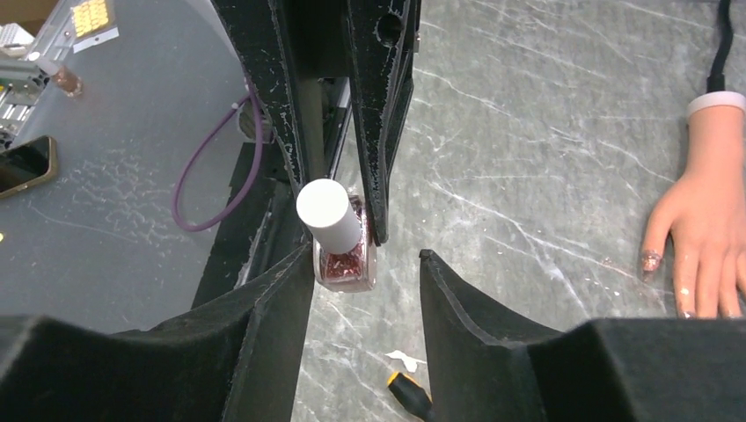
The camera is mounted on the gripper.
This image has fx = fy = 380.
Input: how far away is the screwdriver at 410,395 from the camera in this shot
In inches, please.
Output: 14 inches from the camera.
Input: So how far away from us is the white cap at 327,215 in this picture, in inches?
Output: It's 4 inches away.
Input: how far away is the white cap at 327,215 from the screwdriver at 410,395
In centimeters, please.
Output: Close to 30 centimeters.
